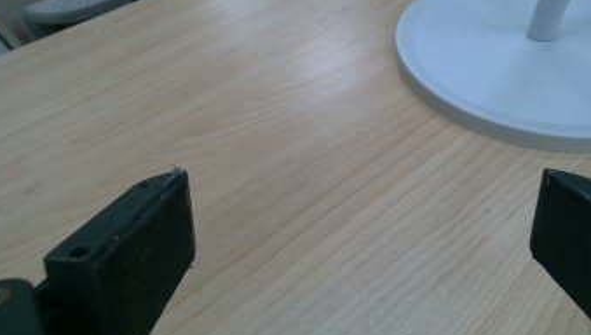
Which is nearest the camera out of point (515,246) and point (257,98)? -> point (515,246)
Tell me whether point (422,42) is closer to the camera than point (588,239). (Y/N) -> N
Could you estimate how far point (234,274) is from the camera? A rough figure will do. Spell it out. -> nineteen centimetres
depth from camera for point (529,95)
A rough figure will do. Spell it out. -> twenty-three centimetres
Point (461,98) closer than 49 centimetres to the lens? (Y/N) -> Y
